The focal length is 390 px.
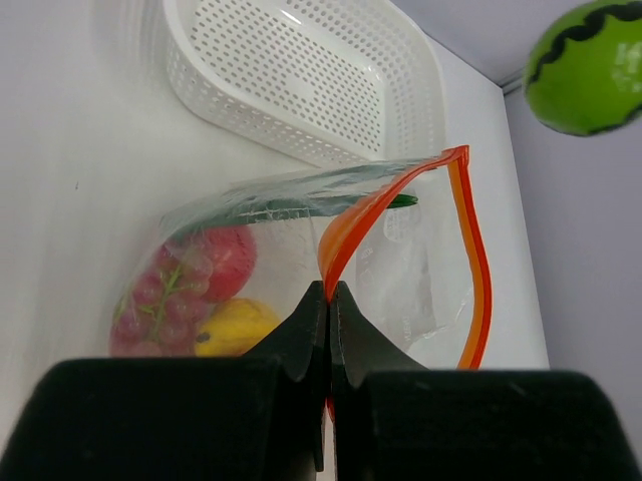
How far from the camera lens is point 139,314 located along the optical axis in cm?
27.5

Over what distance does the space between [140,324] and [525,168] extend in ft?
2.62

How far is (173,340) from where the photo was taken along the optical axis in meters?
0.27

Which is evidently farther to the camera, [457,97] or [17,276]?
[457,97]

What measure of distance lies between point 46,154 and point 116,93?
0.272 feet

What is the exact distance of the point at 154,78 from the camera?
366 mm

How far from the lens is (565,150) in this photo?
0.77m

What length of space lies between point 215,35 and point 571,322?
0.74 m

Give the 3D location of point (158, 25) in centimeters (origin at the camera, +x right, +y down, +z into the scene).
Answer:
(-16.5, -21.3, 38.2)

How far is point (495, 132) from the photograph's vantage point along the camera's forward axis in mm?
787

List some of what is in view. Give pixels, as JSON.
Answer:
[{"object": "floppy bag", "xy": [401, 271]}]

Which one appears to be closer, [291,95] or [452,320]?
[291,95]

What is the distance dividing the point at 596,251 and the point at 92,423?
84.1 cm

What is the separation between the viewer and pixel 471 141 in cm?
71.7

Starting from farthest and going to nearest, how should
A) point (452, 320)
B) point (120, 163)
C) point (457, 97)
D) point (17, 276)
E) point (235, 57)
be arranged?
point (457, 97) → point (452, 320) → point (235, 57) → point (120, 163) → point (17, 276)

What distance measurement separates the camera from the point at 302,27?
0.50 meters

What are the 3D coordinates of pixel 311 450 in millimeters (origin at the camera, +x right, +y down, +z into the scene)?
(-3, 36, 67)

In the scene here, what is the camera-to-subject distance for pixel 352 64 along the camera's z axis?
0.55m
